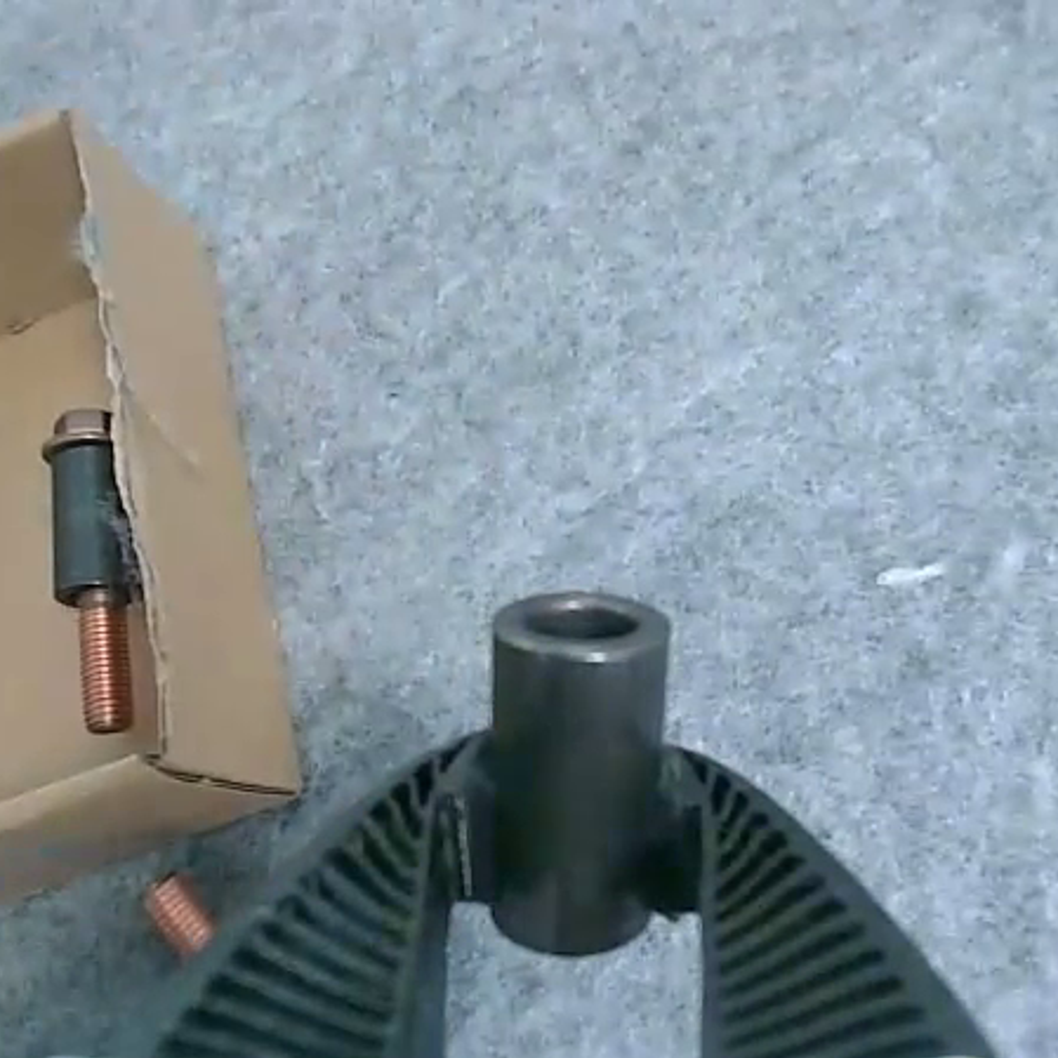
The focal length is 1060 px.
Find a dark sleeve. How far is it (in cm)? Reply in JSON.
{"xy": [573, 710], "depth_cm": 11.3}
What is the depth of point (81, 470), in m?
0.24
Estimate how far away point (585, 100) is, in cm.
26.2
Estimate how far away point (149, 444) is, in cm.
21.0
